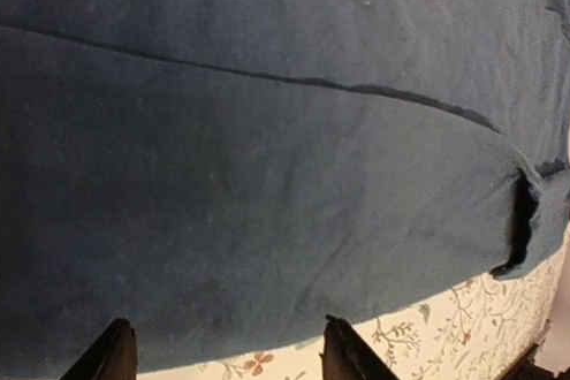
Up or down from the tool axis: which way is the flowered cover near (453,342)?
down
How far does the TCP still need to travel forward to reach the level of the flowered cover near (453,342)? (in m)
0.104
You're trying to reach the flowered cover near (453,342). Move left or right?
right
